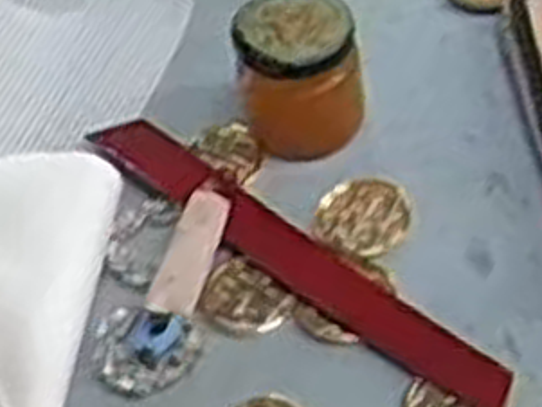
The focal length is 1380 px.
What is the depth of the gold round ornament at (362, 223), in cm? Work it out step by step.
Endpoints: (313, 219), (412, 219)
Physical size ≈ 4.8 cm
Size in the image = 412 − 313 = 99 px
Distance from the camera = focal length × physical size / size in the image = 1380 × 4.8 / 99 = 66.9 cm
